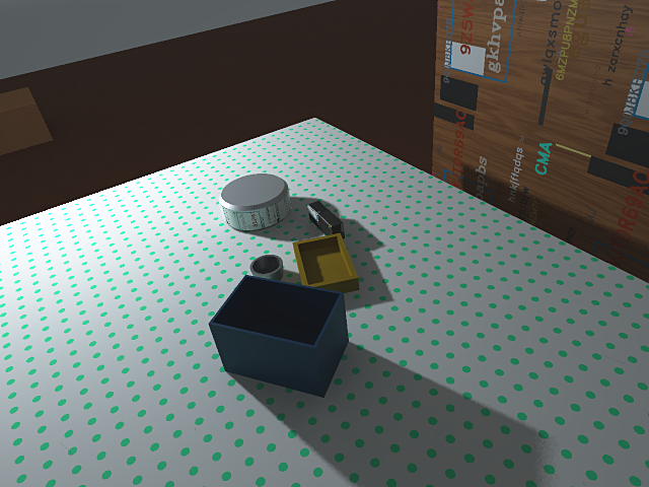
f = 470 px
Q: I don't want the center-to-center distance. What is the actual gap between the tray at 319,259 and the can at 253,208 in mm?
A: about 61 millimeters
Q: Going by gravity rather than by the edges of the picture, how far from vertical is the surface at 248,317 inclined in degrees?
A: about 0 degrees
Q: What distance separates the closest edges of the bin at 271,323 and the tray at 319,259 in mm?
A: about 36 millimeters
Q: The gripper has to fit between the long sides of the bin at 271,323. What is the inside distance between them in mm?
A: about 55 millimeters
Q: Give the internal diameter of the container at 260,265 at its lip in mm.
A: about 28 millimeters
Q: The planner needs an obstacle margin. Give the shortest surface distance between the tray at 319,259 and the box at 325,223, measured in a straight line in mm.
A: about 5 millimeters
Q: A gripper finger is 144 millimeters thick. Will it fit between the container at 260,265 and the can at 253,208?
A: nope
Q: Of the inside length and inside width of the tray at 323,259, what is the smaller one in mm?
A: about 43 millimeters
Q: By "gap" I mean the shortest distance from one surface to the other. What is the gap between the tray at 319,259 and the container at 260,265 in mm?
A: about 14 millimeters
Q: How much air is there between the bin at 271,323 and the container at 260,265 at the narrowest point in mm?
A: about 47 millimeters
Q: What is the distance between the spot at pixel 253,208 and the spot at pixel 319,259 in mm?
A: about 104 millimeters
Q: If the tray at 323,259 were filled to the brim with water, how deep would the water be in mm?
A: about 11 millimeters
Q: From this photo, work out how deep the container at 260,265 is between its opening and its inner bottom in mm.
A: about 13 millimeters
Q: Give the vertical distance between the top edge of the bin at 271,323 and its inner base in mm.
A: about 54 millimeters
